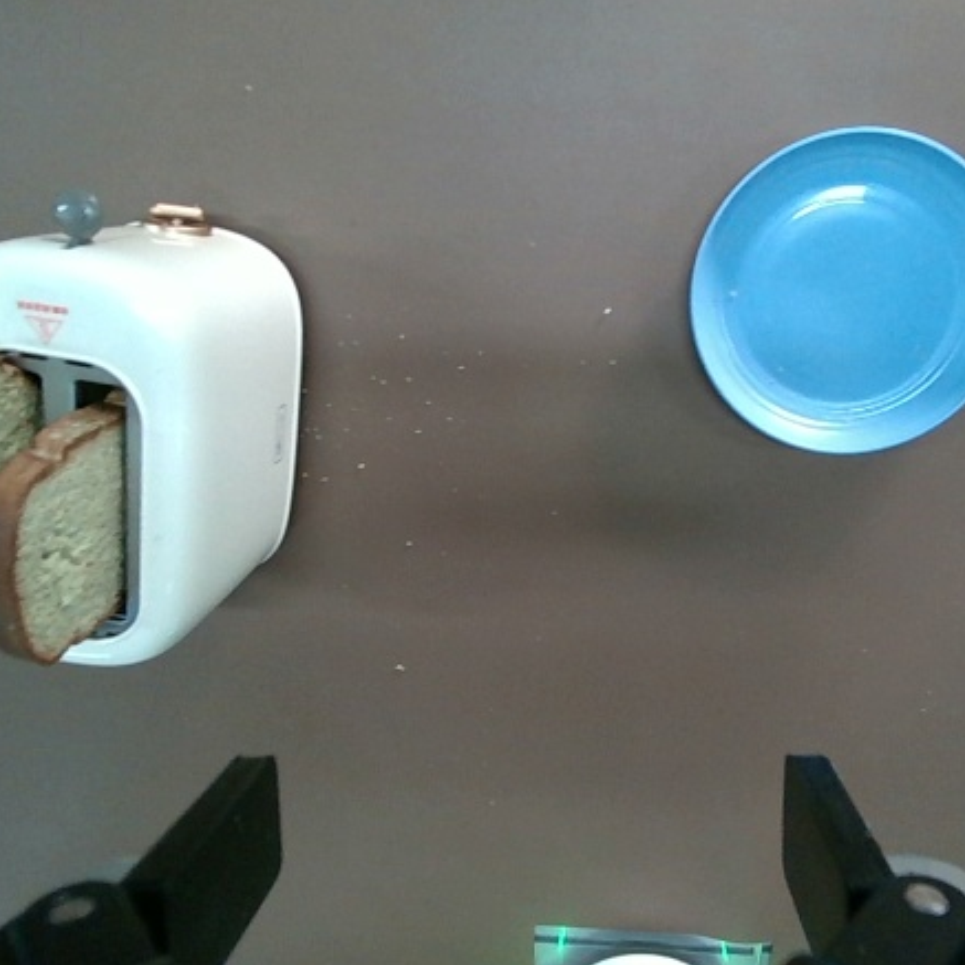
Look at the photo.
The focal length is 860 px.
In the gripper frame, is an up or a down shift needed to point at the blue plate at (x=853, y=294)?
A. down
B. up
B
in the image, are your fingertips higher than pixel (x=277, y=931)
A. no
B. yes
B
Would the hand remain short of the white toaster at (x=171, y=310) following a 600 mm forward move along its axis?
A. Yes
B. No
B
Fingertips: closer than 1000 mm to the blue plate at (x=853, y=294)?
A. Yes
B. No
A
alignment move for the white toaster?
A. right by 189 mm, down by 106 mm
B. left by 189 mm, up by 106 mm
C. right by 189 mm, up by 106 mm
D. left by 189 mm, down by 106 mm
B
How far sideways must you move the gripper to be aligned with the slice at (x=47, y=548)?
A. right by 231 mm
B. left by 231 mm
B
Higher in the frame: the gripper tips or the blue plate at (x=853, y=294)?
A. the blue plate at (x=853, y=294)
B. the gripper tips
A
